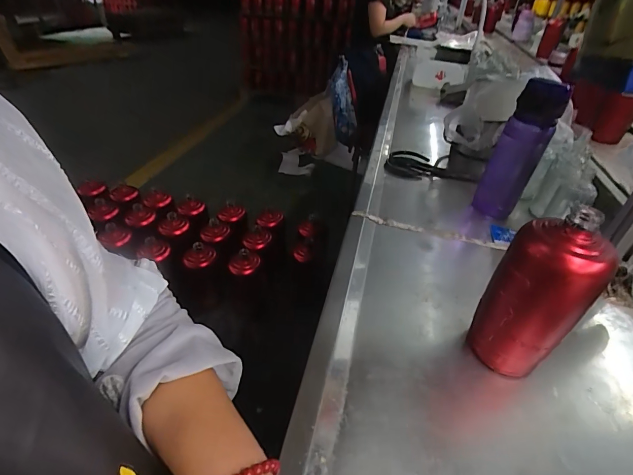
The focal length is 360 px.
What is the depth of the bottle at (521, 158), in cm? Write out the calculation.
Edges: (553, 80), (487, 217)
Physical span ~ 25.8 cm
Span in pixels = sqrt((553 - 487)**2 + (217 - 80)**2) = 152 px
Depth = focal length * physical span / span in pixels = 360 * 25.8 / 152 = 61.1 cm
